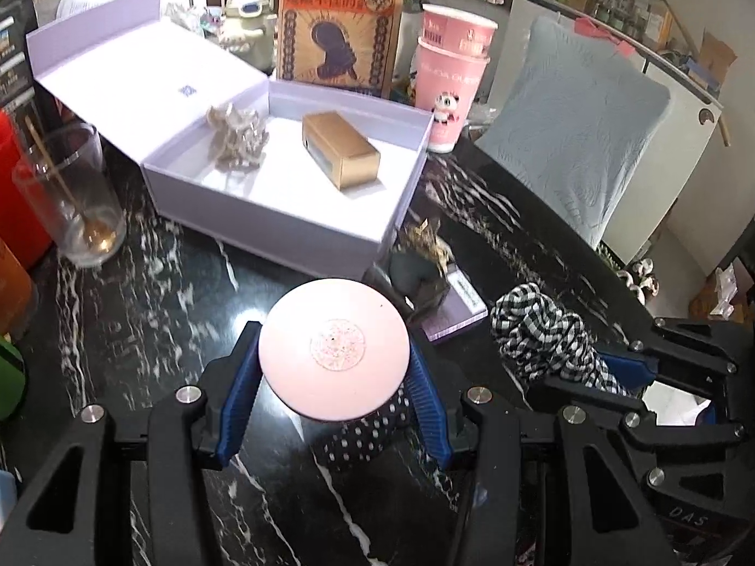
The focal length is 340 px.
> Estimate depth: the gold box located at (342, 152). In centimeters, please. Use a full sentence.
The gold box located at (342, 152) has a depth from the camera of 31.1 cm.
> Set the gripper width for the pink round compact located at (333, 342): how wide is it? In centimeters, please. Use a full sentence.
Edge to edge, the pink round compact located at (333, 342) spans 4.9 cm.
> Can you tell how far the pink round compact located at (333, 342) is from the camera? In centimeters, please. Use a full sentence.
Looking through the camera, the pink round compact located at (333, 342) is about 10.4 cm away.
